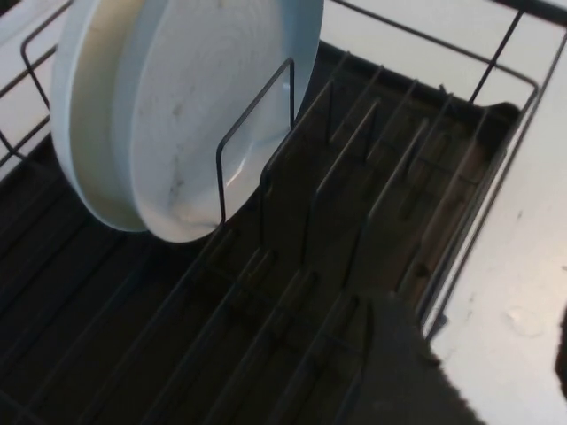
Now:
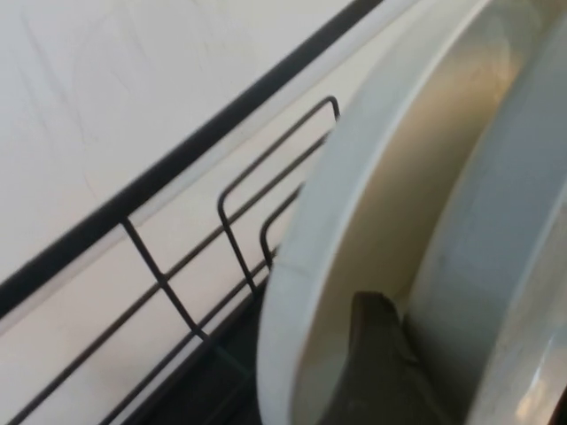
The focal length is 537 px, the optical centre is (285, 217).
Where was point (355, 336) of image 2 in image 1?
on the gripper
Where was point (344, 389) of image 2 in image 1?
on the gripper
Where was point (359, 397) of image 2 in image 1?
on the gripper
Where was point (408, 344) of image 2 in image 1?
on the gripper
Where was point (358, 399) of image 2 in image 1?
on the gripper
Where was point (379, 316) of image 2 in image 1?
on the gripper
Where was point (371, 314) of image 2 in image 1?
on the gripper
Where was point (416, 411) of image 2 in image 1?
on the gripper
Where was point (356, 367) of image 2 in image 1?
on the gripper
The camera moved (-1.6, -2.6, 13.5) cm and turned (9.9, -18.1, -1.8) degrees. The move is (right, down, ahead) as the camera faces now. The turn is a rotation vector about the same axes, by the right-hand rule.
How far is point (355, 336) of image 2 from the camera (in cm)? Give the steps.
Match in image 1: it moves with the camera, so can't triangulate
Estimated depth ≈ 9.4 cm
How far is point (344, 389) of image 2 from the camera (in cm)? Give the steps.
Match in image 1: it moves with the camera, so can't triangulate
Estimated depth ≈ 7.8 cm
